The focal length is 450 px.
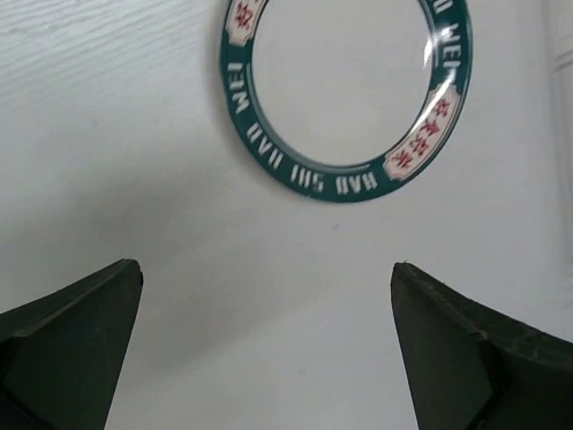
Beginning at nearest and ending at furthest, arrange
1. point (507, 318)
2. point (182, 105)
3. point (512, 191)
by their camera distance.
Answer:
point (507, 318) < point (182, 105) < point (512, 191)

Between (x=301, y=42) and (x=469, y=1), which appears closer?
(x=301, y=42)

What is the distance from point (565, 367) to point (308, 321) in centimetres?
29.5

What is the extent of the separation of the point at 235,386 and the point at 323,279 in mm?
106

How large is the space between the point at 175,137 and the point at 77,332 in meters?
0.190

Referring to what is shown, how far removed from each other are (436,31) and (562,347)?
277mm

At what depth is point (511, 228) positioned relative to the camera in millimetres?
406

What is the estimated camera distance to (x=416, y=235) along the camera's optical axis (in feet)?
1.210

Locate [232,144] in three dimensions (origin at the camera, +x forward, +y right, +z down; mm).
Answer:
(294, -35, -46)

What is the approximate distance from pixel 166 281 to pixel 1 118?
0.136 m

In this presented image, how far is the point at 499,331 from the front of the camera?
3.46 inches

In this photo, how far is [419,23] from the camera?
0.998 feet

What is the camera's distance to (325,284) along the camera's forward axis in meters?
0.349

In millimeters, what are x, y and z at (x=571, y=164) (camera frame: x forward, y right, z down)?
(413, 259, -46)

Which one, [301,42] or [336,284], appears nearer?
[301,42]

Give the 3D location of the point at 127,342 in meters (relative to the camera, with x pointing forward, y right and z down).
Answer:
(0.142, -0.050, 0.041)

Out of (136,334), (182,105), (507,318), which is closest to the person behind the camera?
(507,318)

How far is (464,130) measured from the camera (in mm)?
359

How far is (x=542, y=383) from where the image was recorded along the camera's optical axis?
63 mm

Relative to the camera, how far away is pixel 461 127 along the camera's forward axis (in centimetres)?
35.8

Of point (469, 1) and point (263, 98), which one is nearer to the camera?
point (263, 98)

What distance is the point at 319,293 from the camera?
1.144 ft

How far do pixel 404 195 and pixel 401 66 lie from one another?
0.098 meters
